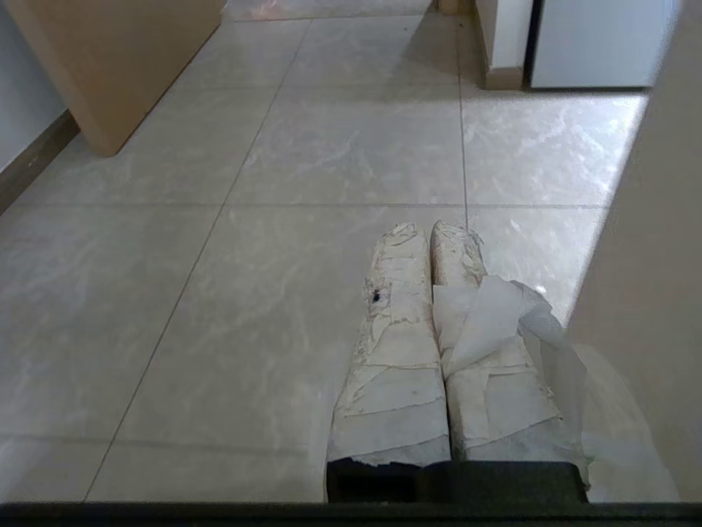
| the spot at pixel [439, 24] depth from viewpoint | 74.4 in |
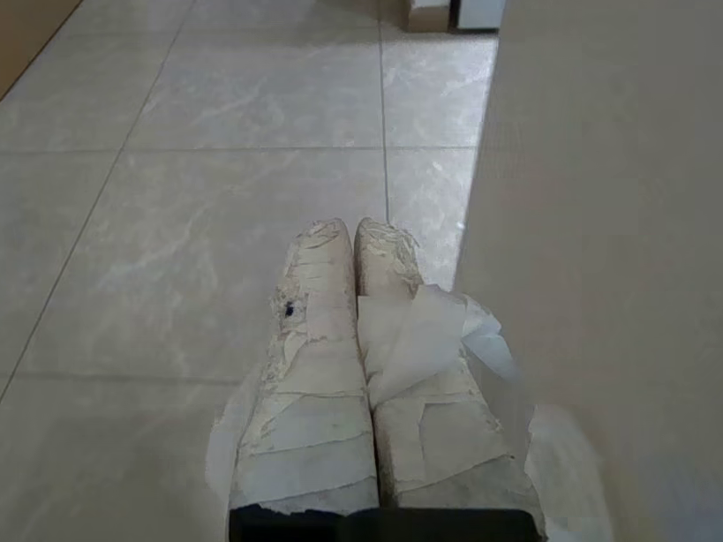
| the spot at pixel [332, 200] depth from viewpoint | 45.8 in |
